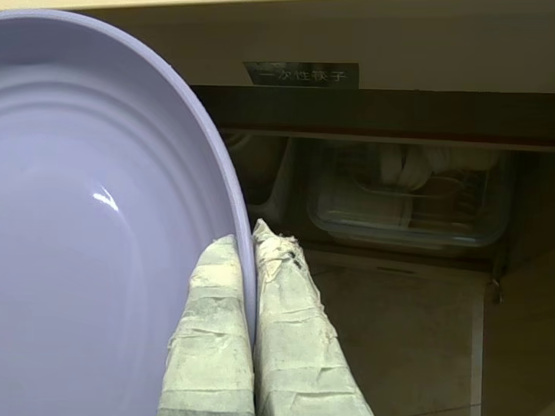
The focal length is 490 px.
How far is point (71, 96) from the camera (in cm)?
16.9
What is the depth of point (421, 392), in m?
0.984
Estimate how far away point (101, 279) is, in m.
0.165
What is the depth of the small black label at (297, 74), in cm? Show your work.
Physical span ≈ 6.3 cm
Endpoints: (248, 74), (358, 76)
Span in the image = √((358 − 248)² + (76 − 74)²) = 110 px
Distance from the camera = focal length × physical span ÷ span in the image = 490 × 6.3 ÷ 110 = 28.1 cm
